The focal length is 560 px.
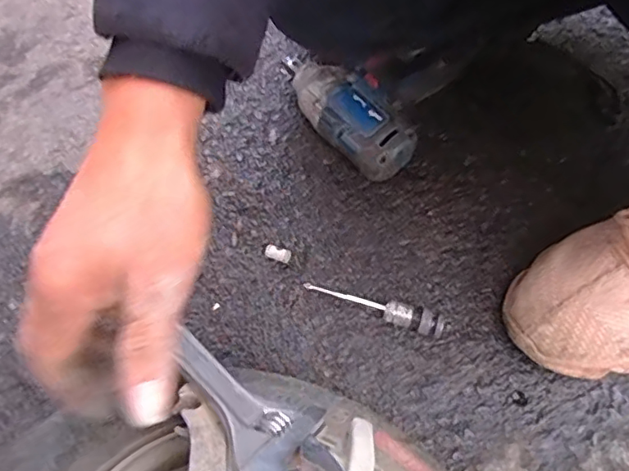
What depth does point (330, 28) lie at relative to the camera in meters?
0.415

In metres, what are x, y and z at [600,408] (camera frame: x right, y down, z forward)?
(0.238, 0.144, 0.467)

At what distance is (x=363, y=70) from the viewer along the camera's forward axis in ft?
1.704

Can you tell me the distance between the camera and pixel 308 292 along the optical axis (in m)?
0.505

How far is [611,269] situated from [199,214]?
336mm

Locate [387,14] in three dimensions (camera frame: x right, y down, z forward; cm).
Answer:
(5.3, -16.1, 41.0)

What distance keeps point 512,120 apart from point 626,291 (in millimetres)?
203

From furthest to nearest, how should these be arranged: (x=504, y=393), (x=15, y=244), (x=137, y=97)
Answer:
1. (x=15, y=244)
2. (x=504, y=393)
3. (x=137, y=97)

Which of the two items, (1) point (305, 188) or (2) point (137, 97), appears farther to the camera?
(1) point (305, 188)

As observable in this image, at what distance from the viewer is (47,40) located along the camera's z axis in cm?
60.2

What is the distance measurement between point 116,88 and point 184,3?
0.050 m

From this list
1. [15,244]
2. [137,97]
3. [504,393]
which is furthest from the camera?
[15,244]

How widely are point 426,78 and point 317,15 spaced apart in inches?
5.85

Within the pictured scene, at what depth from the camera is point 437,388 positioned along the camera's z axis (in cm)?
47.7

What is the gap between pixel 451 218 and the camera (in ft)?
1.714

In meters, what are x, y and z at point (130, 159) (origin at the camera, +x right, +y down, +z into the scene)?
(-0.083, -0.035, 0.254)

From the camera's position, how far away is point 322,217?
526 mm

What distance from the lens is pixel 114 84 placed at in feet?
0.865

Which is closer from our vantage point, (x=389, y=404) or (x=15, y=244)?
(x=389, y=404)

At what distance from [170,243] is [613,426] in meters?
0.402

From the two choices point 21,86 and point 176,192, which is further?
point 21,86

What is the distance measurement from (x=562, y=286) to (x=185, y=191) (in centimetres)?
32.1

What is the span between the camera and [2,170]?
1.817 ft
